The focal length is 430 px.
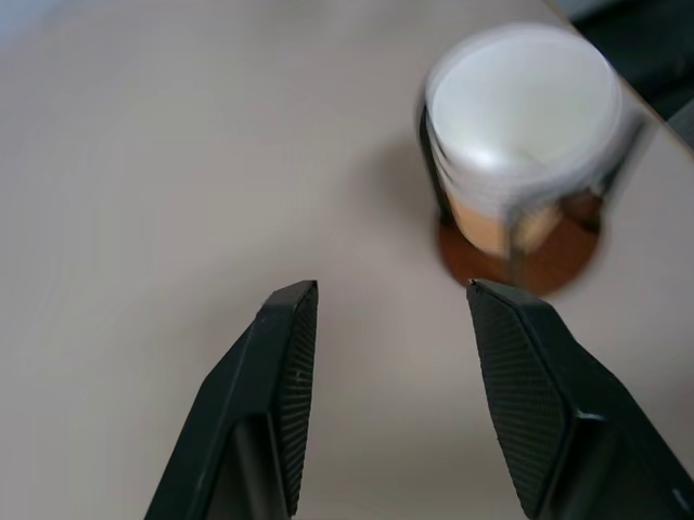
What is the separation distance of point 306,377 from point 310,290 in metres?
0.020

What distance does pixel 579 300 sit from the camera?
0.251 m

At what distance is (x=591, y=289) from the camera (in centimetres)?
25.1

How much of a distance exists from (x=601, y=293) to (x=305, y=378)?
232 mm

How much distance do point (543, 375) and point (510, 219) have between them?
0.145 m

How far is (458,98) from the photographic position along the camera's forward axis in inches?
7.81

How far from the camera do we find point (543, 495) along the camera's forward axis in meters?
0.066

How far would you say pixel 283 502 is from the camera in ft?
0.225

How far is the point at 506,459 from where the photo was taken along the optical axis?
0.262 feet

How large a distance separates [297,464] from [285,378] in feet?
0.063

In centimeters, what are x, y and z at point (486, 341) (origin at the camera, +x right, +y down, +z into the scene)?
(3.0, 1.7, 9.2)

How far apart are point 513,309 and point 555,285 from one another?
0.644 ft

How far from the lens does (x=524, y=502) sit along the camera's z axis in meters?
0.073

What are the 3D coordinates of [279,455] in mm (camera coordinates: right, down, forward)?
(-10, 29, 63)

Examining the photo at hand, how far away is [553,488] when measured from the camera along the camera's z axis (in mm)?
64

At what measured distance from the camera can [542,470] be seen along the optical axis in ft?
0.214

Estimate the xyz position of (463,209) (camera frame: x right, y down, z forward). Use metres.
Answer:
(0.058, -0.026, 0.214)

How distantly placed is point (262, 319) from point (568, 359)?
50 millimetres
